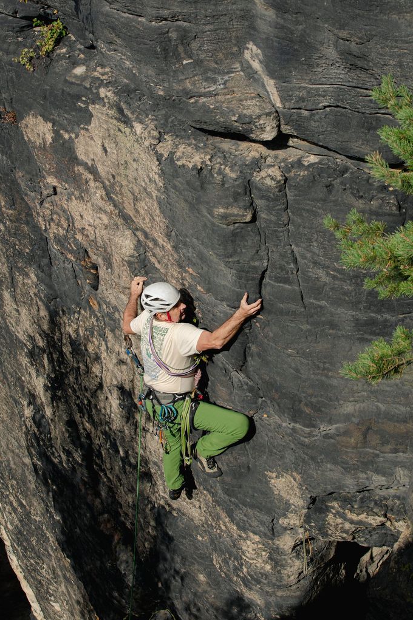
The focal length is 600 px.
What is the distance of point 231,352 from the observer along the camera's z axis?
6090 mm

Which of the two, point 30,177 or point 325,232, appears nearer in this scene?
point 325,232

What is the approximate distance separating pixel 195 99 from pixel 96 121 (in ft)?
3.94

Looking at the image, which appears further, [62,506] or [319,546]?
[62,506]

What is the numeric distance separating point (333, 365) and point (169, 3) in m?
3.49

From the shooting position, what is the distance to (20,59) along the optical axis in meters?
6.76

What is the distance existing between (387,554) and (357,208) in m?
4.89

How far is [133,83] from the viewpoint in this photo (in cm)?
578

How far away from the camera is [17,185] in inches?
306

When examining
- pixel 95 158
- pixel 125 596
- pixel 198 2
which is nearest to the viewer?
pixel 198 2

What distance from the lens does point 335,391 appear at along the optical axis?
228 inches

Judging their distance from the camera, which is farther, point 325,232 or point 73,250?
point 73,250

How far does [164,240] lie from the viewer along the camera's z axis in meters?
6.06

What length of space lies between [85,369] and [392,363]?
15.7 ft

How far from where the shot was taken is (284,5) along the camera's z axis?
4.49 meters

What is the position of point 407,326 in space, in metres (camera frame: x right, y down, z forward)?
(1.76, 0.14, 5.28)

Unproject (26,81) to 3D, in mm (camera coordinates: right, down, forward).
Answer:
(-2028, -2579, 6792)

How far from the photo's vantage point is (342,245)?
13.9ft

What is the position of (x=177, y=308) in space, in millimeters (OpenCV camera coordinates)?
(-287, -12, 6004)

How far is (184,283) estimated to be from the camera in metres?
6.16

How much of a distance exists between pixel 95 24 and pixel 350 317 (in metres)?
3.78

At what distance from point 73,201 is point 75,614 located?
7.41 m

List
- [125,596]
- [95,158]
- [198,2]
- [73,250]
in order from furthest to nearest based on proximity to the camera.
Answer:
[125,596], [73,250], [95,158], [198,2]
